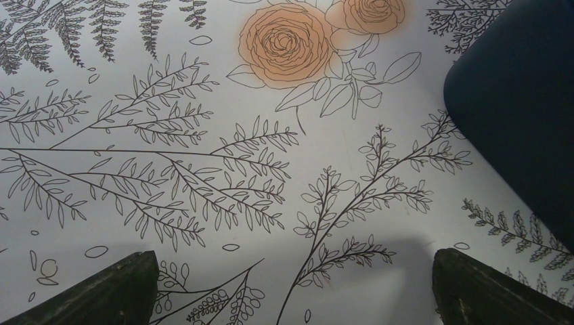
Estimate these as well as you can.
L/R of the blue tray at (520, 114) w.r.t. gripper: right
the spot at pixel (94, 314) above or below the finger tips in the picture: below
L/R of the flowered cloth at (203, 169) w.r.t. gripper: left
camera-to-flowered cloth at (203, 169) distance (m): 0.108
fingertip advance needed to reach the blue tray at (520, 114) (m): 0.012
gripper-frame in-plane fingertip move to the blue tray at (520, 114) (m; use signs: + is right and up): (0.066, 0.048)
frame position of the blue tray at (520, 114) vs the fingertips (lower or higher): higher
